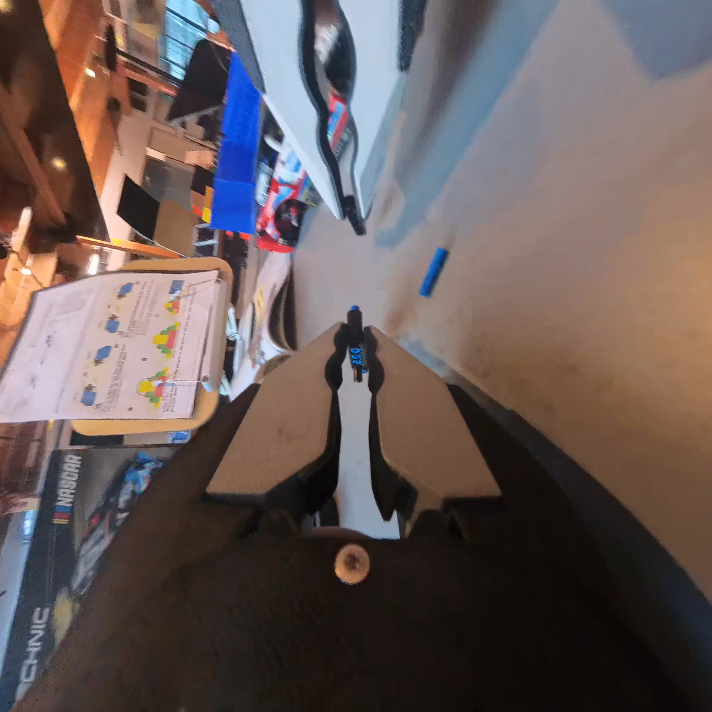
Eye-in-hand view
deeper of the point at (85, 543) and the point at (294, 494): point at (85, 543)
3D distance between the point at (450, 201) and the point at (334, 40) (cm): 20.7
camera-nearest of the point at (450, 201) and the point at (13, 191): point at (450, 201)
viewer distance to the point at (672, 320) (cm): 7.3
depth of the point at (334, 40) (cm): 23.7
